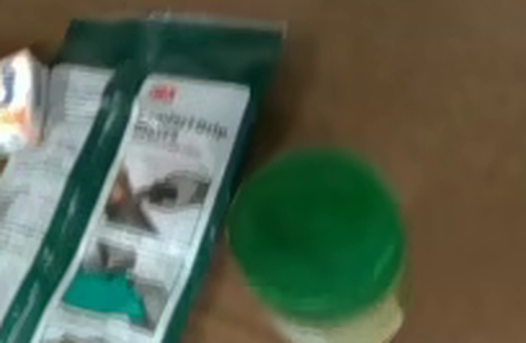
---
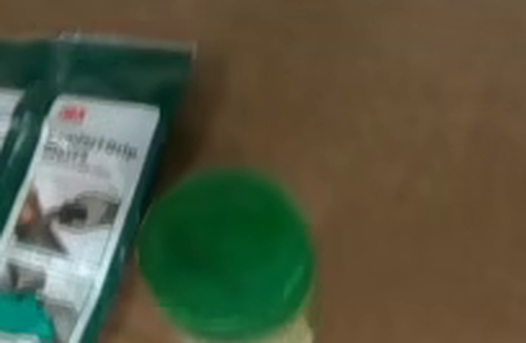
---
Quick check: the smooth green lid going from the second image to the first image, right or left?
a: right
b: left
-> a
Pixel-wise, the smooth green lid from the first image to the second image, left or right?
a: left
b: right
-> a
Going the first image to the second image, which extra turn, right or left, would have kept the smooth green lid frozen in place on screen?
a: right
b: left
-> b
